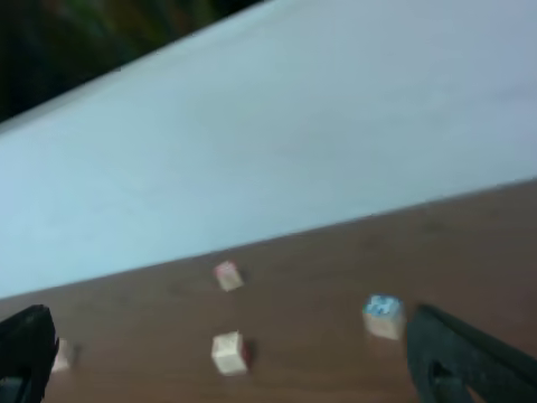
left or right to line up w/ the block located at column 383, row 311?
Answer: right
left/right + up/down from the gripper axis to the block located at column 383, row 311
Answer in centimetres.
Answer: right by 15.9 cm / down by 18.4 cm
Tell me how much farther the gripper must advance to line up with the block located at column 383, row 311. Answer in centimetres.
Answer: around 21.6 cm
